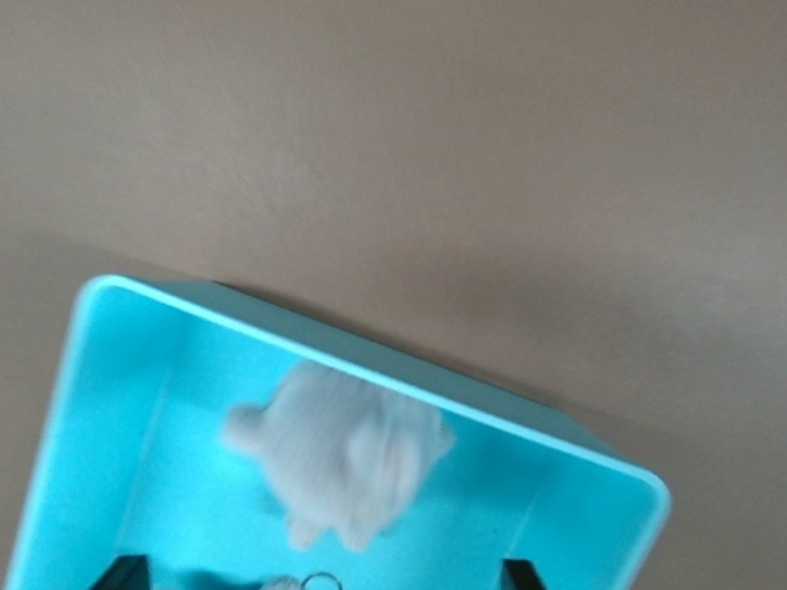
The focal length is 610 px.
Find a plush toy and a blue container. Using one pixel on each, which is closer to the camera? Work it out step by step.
Plush toy: at (346, 448), depth ≈ 27.0 cm
Blue container: at (136, 476), depth ≈ 35.4 cm
Comparison: 27.0 < 35.4
Closer to the camera: plush toy
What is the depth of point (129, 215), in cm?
32.4
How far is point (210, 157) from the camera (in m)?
0.316
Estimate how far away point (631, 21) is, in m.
0.293
